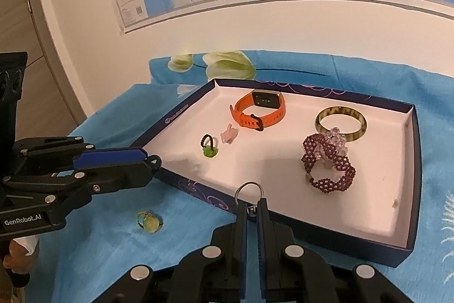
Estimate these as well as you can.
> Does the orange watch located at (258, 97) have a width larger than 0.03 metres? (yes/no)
yes
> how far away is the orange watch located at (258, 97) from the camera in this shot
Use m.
roughly 0.308 metres
